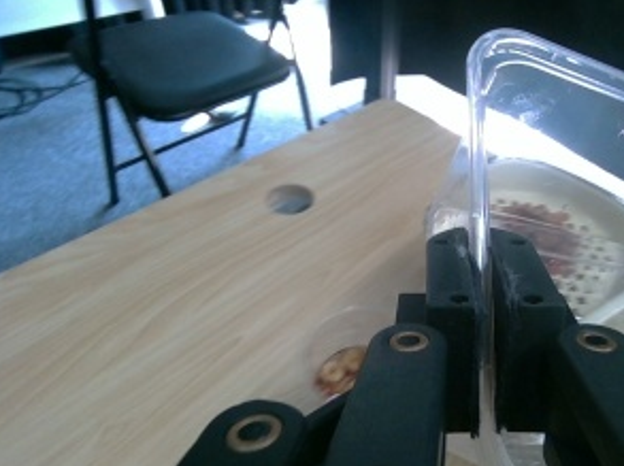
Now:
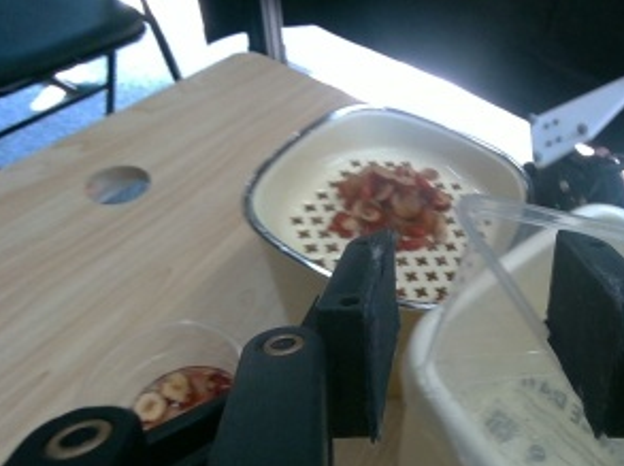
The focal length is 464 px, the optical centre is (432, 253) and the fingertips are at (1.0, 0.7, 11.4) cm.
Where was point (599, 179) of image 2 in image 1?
out of view
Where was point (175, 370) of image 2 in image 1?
[352, 346]
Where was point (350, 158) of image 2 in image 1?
[498, 196]
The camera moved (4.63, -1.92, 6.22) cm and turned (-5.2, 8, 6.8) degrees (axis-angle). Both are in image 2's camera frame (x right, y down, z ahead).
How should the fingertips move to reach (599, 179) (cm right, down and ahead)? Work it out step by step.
In image 1: out of view, so can't triangulate
Depth ~ 31.7 cm
Right of the camera = (x - centre x) * depth / focal length = (599 - 432) * 31.7 / 464 = 11.4 cm
Down from the camera = (y - centre y) * depth / focal length = (179 - 253) * 31.7 / 464 = -5.1 cm
Offset = (right, down, depth) - fingertips = (11.4, -5.1, 31.7) - (1.0, 0.7, 11.4) = (10.4, -5.8, 20.3) cm
Between the fingers? no
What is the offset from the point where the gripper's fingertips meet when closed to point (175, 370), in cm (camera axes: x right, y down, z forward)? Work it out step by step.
In image 1: (352, 346)
Lens distortion: small
With the camera's turn undone = (352, 346) rotated by (5.2, -8, -6.8) degrees = (295, 318)
Disparity in x = 295 - 175 = 120 px
Pixels from centre = 295 - 432 = -137 px
Depth = (focal length * move right - pixels from centre * move ahead) / disparity = (464 * 4.63 - (-137) * 6.22) / 120 = (2148.32 - (-852.14)) / 120 = 3000.46 / 120 = 25.0 cm
Right of the camera ~ -14.0 cm
Down from the camera ~ 6.4 cm
Offset = (right, down, depth) - fingertips = (-14.0, 6.4, 25.0) - (1.0, 0.7, 11.4) = (-15.0, 5.7, 13.6) cm
Between the fingers? no
